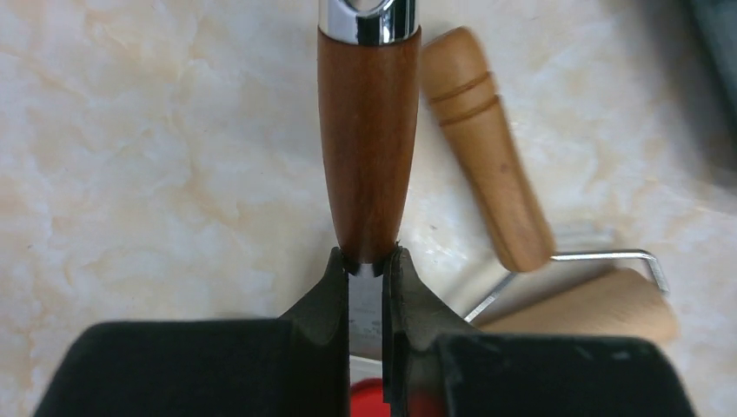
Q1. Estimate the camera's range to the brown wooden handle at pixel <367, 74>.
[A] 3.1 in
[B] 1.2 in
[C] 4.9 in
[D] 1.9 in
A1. A

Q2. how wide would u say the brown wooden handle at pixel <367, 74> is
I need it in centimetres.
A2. 2.3 cm

